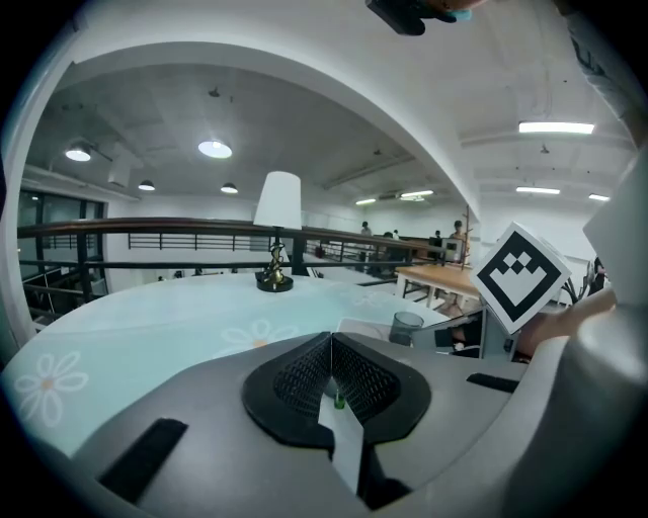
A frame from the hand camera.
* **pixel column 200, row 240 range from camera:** 4.0 metres
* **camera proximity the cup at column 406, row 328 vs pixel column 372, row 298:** The cup at column 406, row 328
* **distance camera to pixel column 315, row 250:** 5.7 metres
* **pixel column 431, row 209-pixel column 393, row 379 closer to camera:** Pixel column 393, row 379
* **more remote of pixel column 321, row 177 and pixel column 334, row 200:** Pixel column 334, row 200
